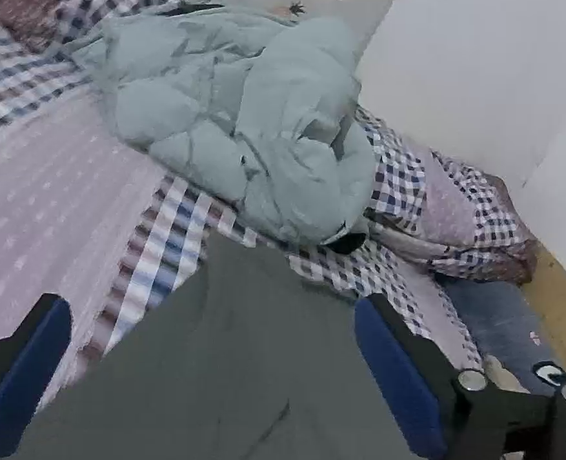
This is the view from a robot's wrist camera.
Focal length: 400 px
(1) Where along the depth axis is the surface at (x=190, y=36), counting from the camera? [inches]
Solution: around 29.1 in
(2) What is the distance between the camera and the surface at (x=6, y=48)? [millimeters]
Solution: around 571 mm
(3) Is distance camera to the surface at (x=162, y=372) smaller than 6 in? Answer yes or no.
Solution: no
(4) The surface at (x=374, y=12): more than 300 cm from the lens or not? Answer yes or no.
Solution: no
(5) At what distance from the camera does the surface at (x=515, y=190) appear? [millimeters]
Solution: around 1663 mm
